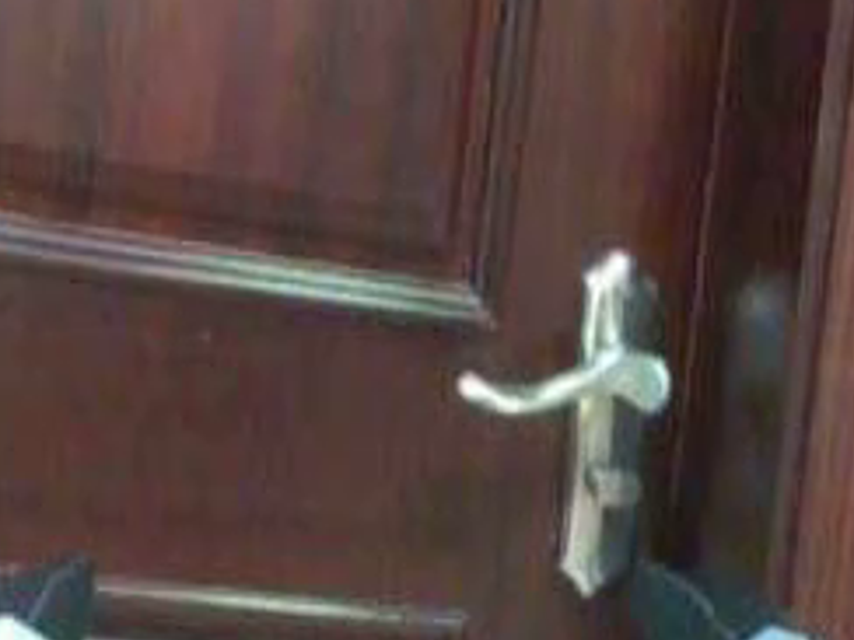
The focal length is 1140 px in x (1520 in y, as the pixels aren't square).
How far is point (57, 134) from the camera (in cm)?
60.6
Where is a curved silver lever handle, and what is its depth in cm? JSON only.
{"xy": [631, 375], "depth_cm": 61.2}
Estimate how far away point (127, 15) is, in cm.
60.9
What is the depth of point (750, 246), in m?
0.618
